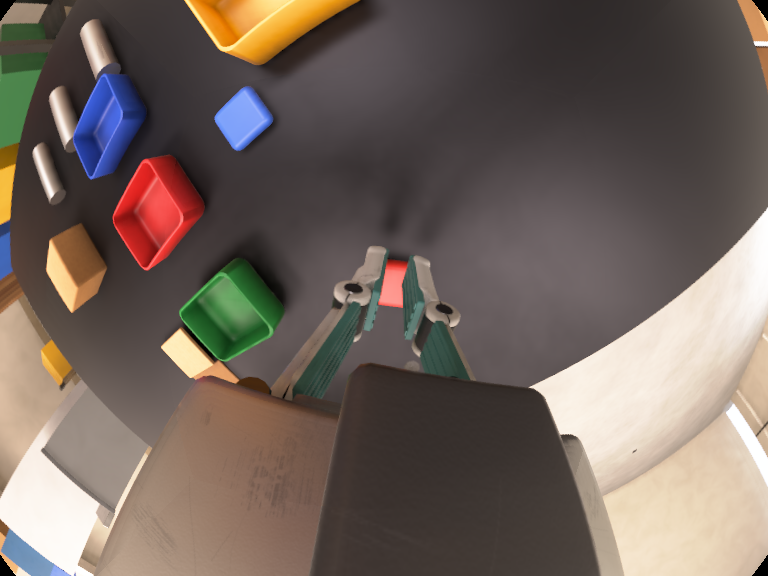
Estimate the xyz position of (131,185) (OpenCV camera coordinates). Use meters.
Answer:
(-0.218, -0.089, 0.163)

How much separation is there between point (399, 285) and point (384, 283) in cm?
1.2

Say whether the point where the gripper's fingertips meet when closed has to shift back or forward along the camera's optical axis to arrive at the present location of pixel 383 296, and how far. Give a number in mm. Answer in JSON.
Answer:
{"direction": "forward", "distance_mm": 53}

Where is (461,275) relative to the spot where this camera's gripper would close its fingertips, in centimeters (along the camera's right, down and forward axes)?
(5.7, -0.5, 5.3)

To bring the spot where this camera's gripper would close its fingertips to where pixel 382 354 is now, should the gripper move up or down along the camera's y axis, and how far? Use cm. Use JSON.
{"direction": "down", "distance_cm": 7.0}

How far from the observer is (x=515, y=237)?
0.207m

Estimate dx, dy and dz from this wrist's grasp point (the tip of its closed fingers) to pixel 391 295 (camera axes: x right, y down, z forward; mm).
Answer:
(-1, 11, 52)

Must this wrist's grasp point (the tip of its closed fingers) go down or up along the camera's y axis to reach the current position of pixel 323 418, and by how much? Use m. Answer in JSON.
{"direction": "down", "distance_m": 0.030}

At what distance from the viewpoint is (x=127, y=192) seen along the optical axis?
6.50 inches

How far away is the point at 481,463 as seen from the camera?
0.026m

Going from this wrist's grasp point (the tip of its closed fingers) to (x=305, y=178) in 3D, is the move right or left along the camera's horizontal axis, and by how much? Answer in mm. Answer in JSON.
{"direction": "left", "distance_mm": 65}

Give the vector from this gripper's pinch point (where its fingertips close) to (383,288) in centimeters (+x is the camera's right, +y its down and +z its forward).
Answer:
(-0.7, 0.6, 4.9)

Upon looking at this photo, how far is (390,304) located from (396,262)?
0.036 m

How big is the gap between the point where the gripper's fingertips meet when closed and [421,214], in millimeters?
62

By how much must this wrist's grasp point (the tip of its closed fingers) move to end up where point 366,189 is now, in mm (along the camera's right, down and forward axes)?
(-19, -67, 24)

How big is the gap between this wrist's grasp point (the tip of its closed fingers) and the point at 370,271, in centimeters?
3.0

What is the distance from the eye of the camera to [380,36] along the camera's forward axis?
14.0 cm

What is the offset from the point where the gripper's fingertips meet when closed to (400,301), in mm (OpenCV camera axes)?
(7, 16, 54)

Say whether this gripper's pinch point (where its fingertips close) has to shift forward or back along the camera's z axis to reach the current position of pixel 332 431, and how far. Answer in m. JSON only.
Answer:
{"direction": "back", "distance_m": 0.126}
